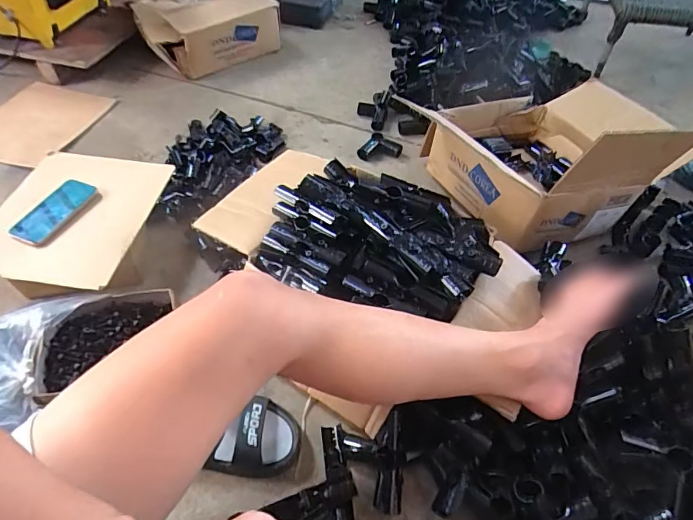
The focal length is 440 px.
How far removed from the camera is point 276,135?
1.075m

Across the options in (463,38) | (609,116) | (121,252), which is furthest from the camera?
(463,38)

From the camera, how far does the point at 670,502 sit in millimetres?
512

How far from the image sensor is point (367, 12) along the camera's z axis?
1506 millimetres

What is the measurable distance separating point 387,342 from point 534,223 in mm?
394

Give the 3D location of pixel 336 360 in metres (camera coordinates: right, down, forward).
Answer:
(-0.011, 0.113, 0.493)

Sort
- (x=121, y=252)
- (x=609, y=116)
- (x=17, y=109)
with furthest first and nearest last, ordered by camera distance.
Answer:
(x=17, y=109) > (x=609, y=116) > (x=121, y=252)

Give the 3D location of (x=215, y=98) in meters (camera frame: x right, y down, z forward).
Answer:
(-0.367, -0.452, 1.225)

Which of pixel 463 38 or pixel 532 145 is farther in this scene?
pixel 463 38

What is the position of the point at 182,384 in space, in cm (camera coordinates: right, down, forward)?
(-16.7, 12.6, 44.5)

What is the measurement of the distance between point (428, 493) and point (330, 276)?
1.089 feet

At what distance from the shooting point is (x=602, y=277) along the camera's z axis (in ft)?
1.989

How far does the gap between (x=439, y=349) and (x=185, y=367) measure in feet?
0.960

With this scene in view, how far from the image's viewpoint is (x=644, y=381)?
62.6 centimetres

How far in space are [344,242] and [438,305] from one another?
0.548 ft

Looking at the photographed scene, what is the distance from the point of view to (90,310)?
2.247ft

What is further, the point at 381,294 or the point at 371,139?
the point at 371,139

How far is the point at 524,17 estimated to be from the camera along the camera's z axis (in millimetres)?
1502

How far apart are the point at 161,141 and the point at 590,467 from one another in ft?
3.575

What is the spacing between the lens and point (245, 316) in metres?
0.470

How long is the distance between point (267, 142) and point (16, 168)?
583 millimetres

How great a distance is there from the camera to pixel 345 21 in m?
1.510

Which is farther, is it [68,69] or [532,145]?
[68,69]
